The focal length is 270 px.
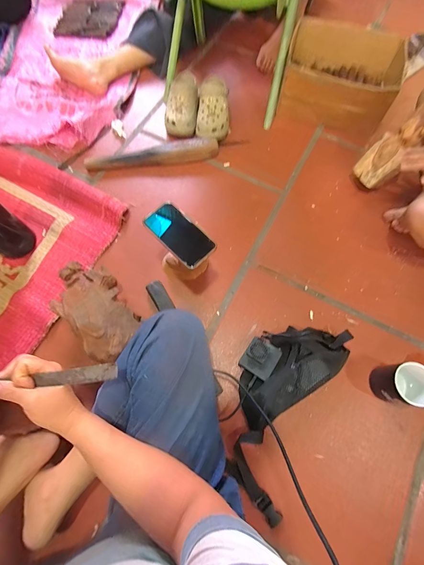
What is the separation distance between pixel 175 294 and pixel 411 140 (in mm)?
684

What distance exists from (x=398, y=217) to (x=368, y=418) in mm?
506

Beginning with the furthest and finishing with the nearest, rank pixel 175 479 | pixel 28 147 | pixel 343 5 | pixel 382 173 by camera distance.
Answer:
pixel 343 5 → pixel 28 147 → pixel 382 173 → pixel 175 479

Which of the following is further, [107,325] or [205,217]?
[205,217]

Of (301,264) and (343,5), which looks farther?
(343,5)

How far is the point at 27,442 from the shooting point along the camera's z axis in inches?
18.60

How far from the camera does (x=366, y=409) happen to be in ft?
1.939

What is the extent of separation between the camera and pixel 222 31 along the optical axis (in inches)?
39.59

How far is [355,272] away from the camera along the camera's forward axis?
2.311 feet

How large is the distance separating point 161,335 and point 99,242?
435 mm

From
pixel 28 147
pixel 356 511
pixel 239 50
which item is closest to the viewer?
pixel 356 511

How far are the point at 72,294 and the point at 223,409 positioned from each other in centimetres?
42.1

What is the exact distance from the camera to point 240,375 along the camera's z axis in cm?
61.1

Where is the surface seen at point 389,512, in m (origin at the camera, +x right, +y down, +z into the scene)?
(0.345, 0.446, 0.529)

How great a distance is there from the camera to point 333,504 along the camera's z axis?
54.2 centimetres

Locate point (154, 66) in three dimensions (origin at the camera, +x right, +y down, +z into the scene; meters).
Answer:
(-0.202, -0.765, 0.963)

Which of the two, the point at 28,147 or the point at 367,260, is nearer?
the point at 367,260

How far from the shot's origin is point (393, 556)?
507 mm

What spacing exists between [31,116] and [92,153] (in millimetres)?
262

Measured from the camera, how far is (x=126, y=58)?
34.98 inches

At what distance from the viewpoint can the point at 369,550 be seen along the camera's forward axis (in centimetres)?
51.0

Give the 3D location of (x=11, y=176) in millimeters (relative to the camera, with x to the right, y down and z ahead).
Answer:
(-581, -308, 790)

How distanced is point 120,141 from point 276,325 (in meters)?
0.727
